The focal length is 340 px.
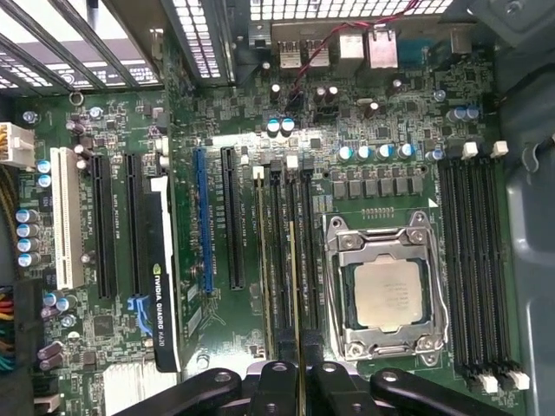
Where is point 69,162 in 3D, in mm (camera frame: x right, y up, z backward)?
(-127, 31, -208)

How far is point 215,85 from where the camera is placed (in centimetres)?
22.4

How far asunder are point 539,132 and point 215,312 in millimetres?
229

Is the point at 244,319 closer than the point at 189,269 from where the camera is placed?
No

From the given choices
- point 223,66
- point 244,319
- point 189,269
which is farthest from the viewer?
point 244,319

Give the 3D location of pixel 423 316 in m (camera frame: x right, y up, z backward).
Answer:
(0.096, -0.068, -0.223)

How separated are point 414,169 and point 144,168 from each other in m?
0.18

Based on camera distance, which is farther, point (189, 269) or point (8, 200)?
point (8, 200)

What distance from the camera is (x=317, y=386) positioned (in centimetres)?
10.6

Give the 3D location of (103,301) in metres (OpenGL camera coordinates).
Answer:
(-0.111, -0.057, -0.218)

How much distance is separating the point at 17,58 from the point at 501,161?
297mm

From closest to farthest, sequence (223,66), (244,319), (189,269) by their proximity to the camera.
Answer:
(189,269) < (223,66) < (244,319)

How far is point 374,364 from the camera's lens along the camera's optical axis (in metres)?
0.22

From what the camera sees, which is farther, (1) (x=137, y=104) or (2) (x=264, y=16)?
(1) (x=137, y=104)

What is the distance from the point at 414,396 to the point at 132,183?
7.46 inches

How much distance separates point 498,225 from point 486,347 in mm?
81

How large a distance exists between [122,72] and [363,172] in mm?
161

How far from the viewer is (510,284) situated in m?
0.23

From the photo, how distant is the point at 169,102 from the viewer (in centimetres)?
15.2

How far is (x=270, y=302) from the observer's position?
0.22 metres

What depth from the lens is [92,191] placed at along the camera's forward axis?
21.2 centimetres

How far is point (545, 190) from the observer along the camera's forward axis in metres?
0.21

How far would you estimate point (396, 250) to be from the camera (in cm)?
22.2
